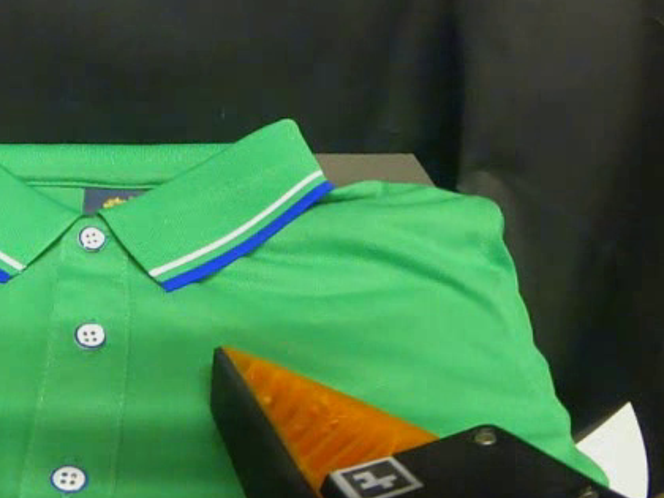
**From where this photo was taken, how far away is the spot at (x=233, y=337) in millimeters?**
183 mm

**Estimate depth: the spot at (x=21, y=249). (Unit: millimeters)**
175 mm

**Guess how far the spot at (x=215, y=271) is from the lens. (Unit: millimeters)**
199 mm

